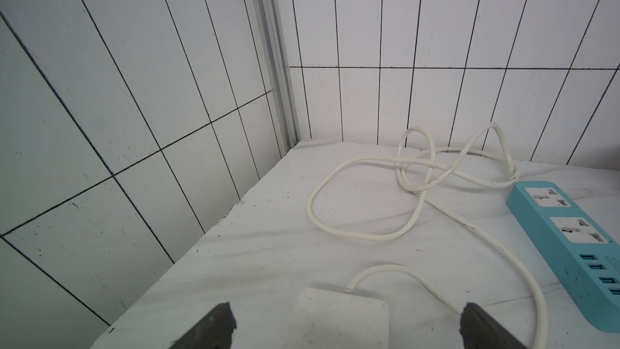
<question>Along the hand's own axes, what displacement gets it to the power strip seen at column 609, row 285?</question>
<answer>Right 21.1 centimeters / down 6.1 centimeters / forward 6.5 centimeters.</answer>
